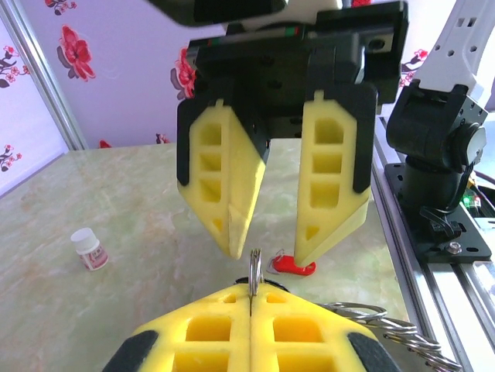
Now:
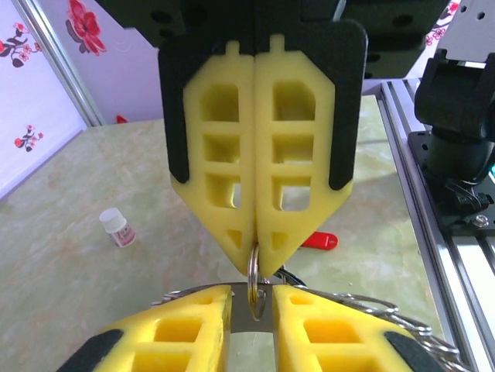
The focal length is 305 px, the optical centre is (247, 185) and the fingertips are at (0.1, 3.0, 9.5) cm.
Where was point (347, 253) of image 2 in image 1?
[325, 279]
